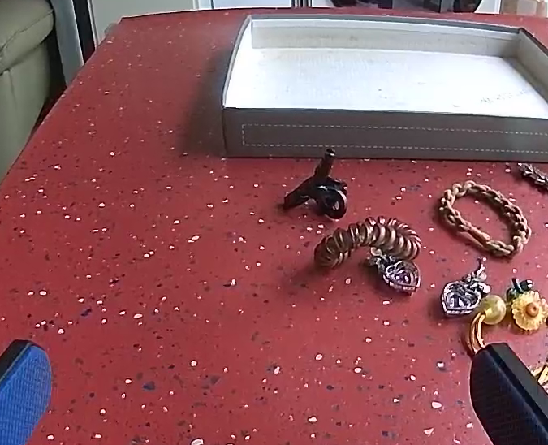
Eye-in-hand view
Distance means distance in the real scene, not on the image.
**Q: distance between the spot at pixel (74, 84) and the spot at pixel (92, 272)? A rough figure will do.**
~0.27 m

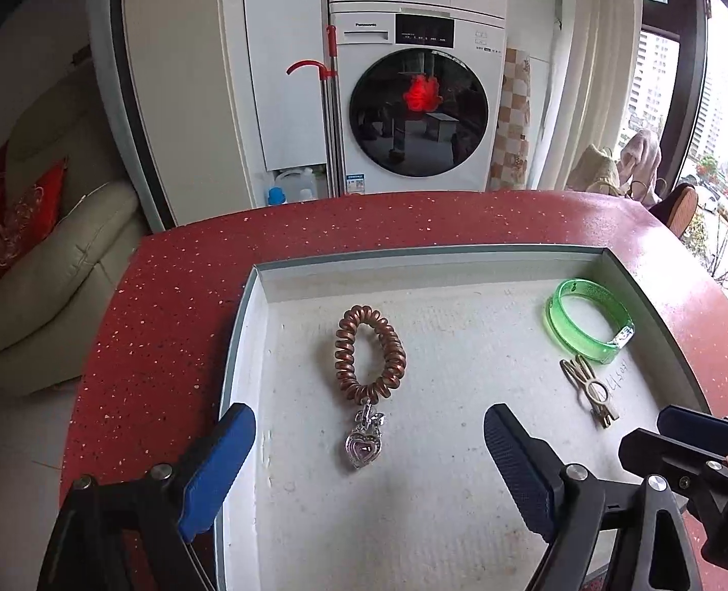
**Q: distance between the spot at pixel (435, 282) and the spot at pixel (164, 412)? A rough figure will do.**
~0.21 m

